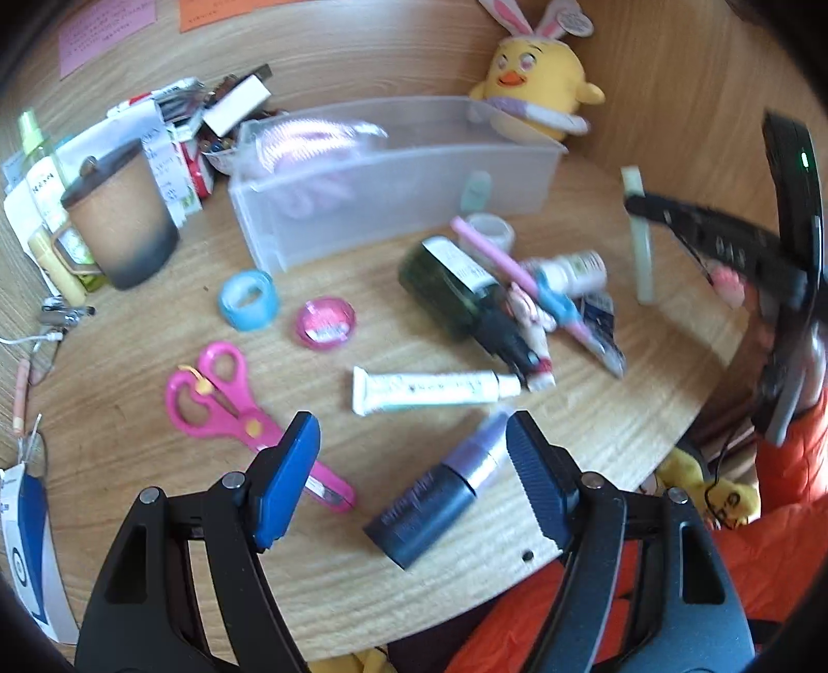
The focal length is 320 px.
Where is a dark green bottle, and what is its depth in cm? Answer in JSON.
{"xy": [461, 295], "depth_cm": 16.0}
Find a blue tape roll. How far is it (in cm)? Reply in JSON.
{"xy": [246, 314], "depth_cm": 17.6}
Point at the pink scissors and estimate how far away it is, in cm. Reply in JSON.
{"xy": [251, 426], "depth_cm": 14.2}
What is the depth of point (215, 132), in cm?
23.6
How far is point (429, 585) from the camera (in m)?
0.110
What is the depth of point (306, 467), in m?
0.095
